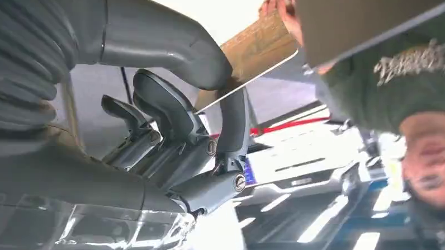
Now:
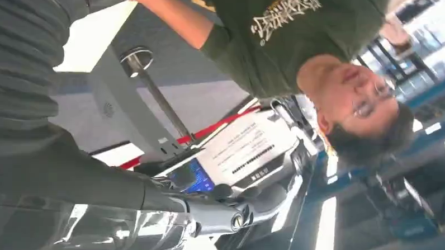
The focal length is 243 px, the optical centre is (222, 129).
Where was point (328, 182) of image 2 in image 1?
[375, 216]
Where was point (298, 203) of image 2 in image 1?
[334, 223]
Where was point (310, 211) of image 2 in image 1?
[346, 236]
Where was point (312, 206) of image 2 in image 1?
[348, 233]
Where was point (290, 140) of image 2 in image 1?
[345, 159]
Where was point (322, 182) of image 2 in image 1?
[367, 213]
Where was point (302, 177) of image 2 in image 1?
[348, 200]
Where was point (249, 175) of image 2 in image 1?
[290, 179]
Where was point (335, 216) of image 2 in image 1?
out of view
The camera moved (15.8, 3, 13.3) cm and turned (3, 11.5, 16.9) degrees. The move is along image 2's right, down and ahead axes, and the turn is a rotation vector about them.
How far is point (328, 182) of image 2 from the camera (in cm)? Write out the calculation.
Same point in image 1: (375, 216)
Lens distortion: small
Corrected for the turn = (375, 216) rotated by (-3, -11.5, -16.9) degrees = (334, 183)
Disparity in x = 334 - 328 = 6 px, too small to triangulate
Depth ≈ 391.4 cm
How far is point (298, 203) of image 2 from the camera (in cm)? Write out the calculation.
Same point in image 1: (334, 223)
Lens distortion: small
Corrected for the turn = (334, 223) rotated by (-3, -11.5, -16.9) degrees = (303, 202)
Disparity in x = 303 - 298 = 5 px, too small to triangulate
Depth ≈ 380.0 cm
